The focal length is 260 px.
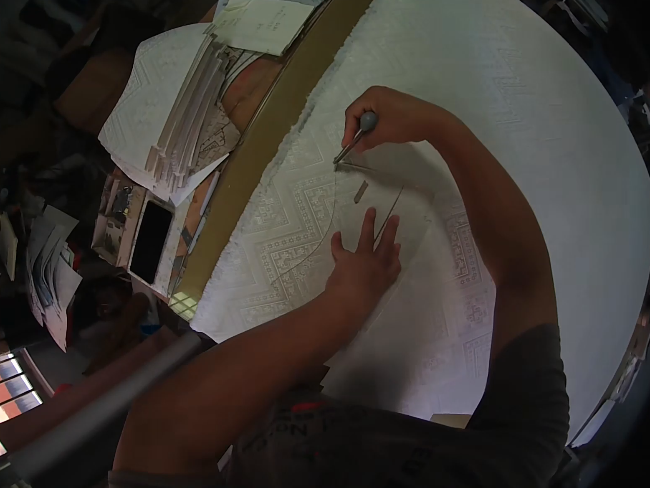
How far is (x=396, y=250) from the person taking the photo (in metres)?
0.363

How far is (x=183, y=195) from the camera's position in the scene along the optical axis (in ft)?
1.352

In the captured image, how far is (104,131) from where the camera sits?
0.295 meters

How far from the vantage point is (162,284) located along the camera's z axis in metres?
0.428

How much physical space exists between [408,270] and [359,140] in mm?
206

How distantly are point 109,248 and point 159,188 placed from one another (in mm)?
233

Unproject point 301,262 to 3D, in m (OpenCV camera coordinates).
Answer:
(-0.037, 0.028, 0.393)

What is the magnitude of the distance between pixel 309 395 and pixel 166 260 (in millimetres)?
363

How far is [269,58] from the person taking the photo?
38.4cm

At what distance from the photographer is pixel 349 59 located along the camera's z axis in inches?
14.38

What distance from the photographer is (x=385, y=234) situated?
14.13 inches

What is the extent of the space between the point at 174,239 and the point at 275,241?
205 mm

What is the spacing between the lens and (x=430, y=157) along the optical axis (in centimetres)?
37.2

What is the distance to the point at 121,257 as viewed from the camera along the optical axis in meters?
0.402

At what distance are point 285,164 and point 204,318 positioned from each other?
0.301 metres

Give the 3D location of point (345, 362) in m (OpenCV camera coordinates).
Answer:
(0.038, 0.193, 0.389)

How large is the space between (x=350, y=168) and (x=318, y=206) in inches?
3.03

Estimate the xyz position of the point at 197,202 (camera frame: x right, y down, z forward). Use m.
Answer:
(-0.229, -0.075, 0.417)
